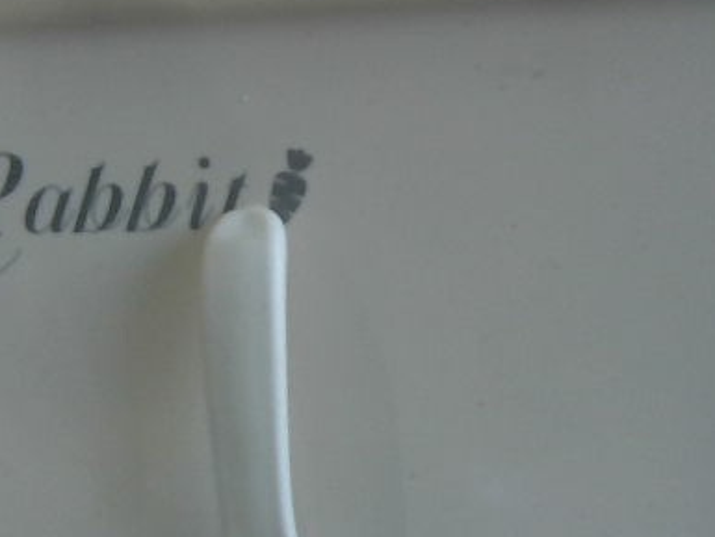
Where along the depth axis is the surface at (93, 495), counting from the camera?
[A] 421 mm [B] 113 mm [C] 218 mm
[C]
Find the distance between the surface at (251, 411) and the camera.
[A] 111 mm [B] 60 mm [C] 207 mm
[C]
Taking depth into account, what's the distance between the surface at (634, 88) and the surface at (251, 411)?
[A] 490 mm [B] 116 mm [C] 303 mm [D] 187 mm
[B]
